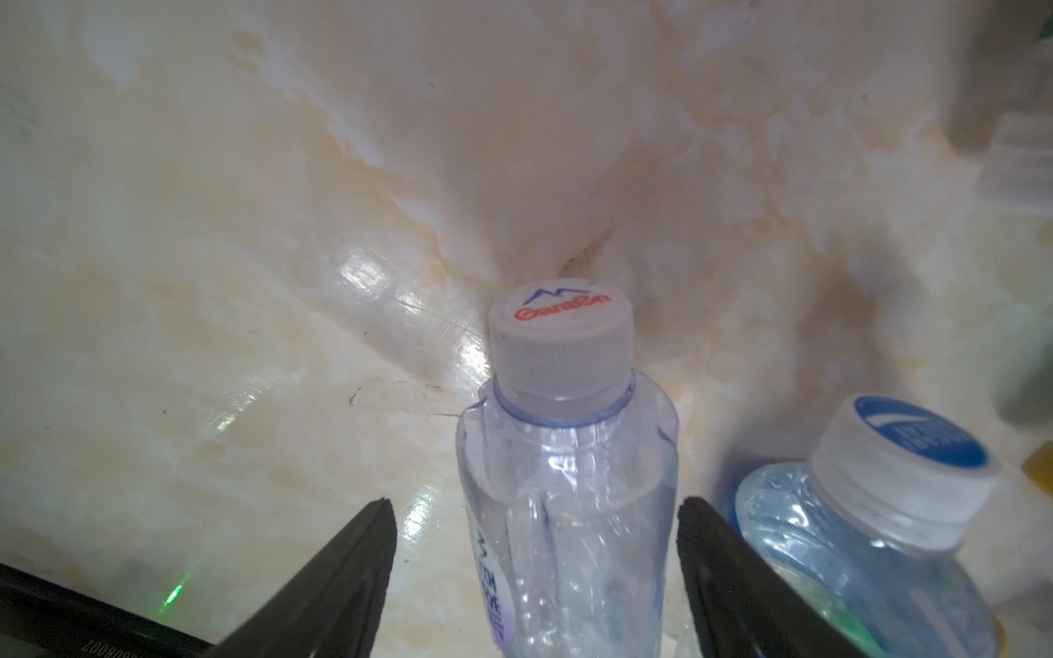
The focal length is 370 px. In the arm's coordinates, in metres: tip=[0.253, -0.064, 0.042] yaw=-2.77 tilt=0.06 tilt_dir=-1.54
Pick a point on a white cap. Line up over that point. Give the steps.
White cap: pixel (561, 341)
Spot straight below the gripper: (529, 525)
Gap right in the picture ≈ 0.006 m
Gap up in the picture ≈ 0.050 m
Picture right, in the arm's axes = (cos(yaw), sin(yaw)) = (cos(-2.77), sin(-2.77)) = (-0.932, -0.363)
Picture up, in the arm's axes = (-sin(yaw), cos(yaw)) = (0.363, -0.932)
Move = gap right × picture right + gap up × picture up = 0.006 × (-0.932, -0.363) + 0.050 × (0.363, -0.932) = (0.013, -0.049) m
Goal = tip + move = (0.253, -0.064) + (0.013, -0.049) = (0.266, -0.113) m
Distance to move = √(0.013² + (-0.049)²) = 0.051 m
Lined up before moving (within 0.02 m)? 0.051 ≥ 0.02, so no
